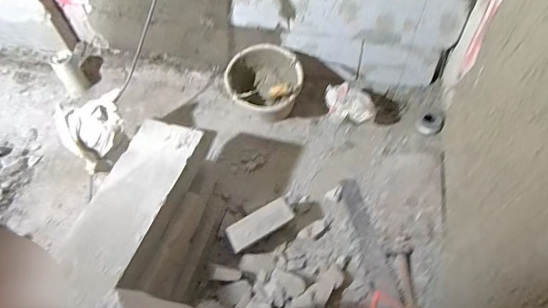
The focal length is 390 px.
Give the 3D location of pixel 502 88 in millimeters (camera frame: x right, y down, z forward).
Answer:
(528, -152, 902)

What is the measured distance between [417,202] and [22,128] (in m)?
1.552

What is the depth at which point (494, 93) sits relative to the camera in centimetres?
94.8

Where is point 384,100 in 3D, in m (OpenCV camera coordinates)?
(0.438, -0.212, 1.544)

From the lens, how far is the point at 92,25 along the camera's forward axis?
5.392 feet

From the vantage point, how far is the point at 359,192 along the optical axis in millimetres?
1355

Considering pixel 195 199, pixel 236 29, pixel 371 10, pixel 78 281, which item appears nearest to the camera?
pixel 78 281

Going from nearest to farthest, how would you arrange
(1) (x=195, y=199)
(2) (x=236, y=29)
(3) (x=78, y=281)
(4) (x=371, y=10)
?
(3) (x=78, y=281) → (1) (x=195, y=199) → (4) (x=371, y=10) → (2) (x=236, y=29)

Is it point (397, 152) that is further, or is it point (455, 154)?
point (397, 152)

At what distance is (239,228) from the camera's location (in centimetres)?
114.9

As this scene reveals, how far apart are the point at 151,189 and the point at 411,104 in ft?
3.268

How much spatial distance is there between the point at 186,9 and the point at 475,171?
44.83 inches

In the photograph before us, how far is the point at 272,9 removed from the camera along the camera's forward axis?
1399mm

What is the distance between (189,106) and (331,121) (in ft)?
1.925

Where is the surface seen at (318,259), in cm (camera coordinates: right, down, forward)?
(13.9, 32.6, 121.0)

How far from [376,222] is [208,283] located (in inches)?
22.23

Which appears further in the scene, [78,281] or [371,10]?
[371,10]

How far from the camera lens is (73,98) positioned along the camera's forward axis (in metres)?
1.669

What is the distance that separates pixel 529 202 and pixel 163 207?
80.9cm

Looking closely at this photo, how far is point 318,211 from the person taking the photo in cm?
132.3

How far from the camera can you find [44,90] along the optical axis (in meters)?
1.651

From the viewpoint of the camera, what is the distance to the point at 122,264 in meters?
0.925

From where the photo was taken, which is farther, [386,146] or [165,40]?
[165,40]
